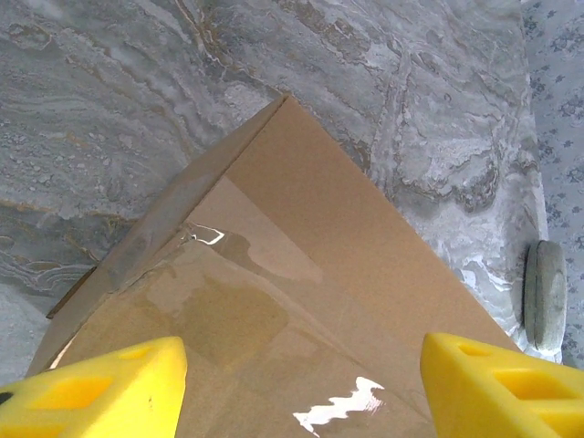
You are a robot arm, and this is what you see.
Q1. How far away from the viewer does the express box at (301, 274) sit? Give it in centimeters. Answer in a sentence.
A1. The estimated depth of the express box at (301, 274) from the camera is 13 centimeters.

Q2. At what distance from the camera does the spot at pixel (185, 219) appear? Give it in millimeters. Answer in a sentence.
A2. The spot at pixel (185, 219) appears at a camera distance of 109 millimeters.

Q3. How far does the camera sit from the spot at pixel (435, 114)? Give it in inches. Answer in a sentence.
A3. The distance from the camera to the spot at pixel (435, 114) is 18 inches.

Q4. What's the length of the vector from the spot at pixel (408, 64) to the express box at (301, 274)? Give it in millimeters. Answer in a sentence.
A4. A straight line from the spot at pixel (408, 64) to the express box at (301, 274) would be 388 millimeters long.

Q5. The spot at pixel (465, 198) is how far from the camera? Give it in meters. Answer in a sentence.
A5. The spot at pixel (465, 198) has a depth from the camera of 0.47 meters.

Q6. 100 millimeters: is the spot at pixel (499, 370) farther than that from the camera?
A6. no

